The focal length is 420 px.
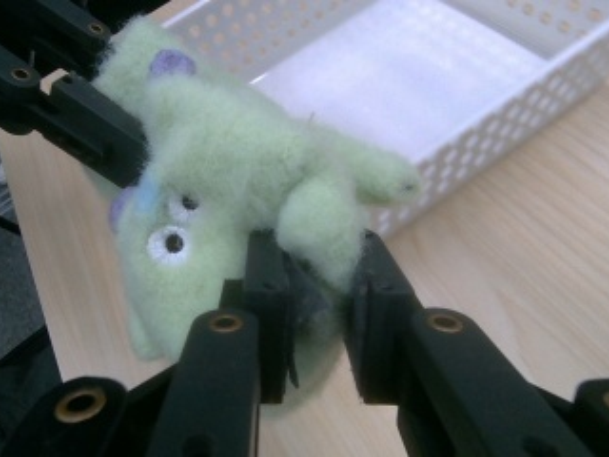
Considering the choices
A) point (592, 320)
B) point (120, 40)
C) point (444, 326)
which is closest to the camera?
point (444, 326)

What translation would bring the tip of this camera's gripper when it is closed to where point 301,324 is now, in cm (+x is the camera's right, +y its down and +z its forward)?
(0.0, 1.3, -2.9)

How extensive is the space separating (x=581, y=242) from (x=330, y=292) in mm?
231

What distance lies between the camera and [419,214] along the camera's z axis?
0.276m

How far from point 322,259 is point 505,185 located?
0.236 meters

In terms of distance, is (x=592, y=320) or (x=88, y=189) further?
(x=88, y=189)

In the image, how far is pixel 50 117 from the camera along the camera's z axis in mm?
120

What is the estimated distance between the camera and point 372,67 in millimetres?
351

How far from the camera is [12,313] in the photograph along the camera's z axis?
101.8 centimetres

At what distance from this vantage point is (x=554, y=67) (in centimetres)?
22.2

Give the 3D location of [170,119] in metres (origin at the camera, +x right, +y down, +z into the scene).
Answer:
(-0.035, -0.029, 0.106)

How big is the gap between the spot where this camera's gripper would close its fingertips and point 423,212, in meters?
0.184

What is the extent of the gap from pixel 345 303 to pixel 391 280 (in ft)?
0.039

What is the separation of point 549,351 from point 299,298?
0.671 feet

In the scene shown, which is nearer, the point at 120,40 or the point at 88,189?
the point at 120,40

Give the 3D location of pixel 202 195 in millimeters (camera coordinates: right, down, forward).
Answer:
(-23, -7, 90)

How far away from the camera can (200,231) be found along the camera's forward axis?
91 mm

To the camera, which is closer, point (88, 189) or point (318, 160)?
point (318, 160)

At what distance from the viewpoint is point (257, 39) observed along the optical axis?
34.7cm

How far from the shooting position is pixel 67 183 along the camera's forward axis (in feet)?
1.137

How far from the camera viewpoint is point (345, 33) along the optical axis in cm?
37.6

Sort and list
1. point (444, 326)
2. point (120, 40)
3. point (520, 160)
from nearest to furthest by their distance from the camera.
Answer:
point (444, 326)
point (120, 40)
point (520, 160)

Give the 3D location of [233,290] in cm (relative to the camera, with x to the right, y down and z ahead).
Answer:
(-1.4, 1.2, 7.9)

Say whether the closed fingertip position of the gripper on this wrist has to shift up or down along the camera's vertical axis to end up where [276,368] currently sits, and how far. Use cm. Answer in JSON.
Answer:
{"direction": "down", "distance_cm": 1.8}

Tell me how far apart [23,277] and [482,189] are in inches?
46.72

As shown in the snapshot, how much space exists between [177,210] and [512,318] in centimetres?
21.5

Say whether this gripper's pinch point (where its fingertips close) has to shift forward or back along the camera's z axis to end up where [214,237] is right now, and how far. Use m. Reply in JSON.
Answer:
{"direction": "back", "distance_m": 0.022}
